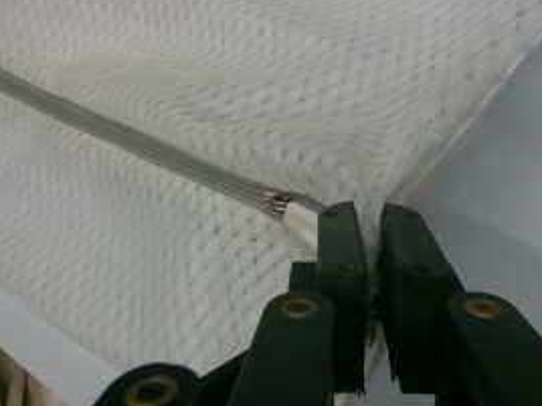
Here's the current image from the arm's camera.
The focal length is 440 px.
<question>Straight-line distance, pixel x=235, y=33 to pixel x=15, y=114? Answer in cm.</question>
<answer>11.6 cm</answer>
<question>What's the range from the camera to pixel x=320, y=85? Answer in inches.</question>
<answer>6.6 in</answer>
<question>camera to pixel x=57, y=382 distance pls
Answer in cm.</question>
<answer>18.5 cm</answer>
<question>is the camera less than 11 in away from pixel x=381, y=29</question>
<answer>yes</answer>
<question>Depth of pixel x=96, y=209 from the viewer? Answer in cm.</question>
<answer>19.1 cm</answer>
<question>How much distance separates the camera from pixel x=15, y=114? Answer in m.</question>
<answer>0.226 m</answer>
